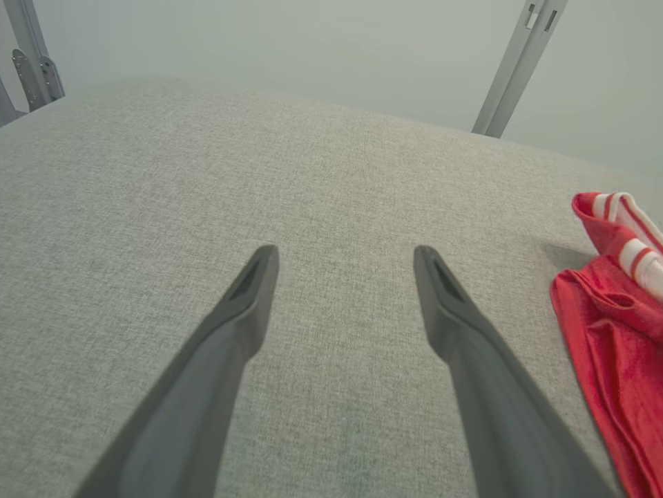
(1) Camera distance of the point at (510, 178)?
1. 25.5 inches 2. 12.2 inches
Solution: 2
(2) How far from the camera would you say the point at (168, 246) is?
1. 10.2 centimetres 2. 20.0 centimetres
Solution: 2
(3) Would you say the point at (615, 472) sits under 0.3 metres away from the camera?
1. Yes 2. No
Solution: 1
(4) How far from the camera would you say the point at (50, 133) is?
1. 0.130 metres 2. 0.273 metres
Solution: 2
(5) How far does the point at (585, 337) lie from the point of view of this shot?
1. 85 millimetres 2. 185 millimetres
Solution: 2
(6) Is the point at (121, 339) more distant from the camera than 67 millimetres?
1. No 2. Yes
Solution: 2
